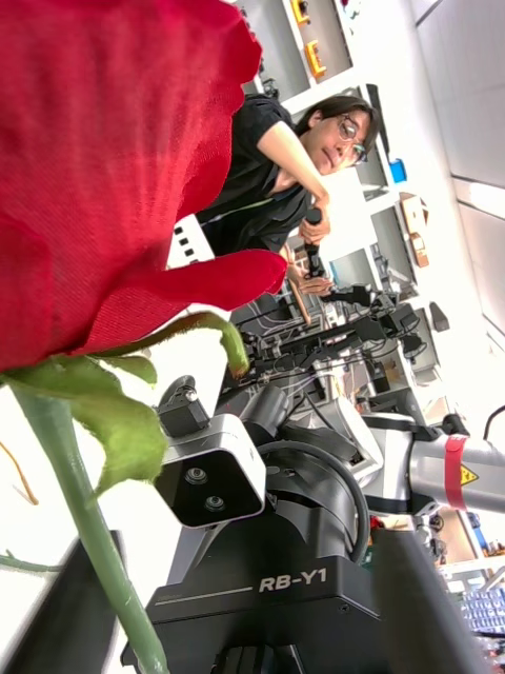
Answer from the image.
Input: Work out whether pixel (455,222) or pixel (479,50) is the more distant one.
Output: pixel (455,222)
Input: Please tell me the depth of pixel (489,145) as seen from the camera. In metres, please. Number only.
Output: 4.08
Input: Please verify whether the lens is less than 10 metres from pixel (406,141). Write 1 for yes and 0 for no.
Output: 1
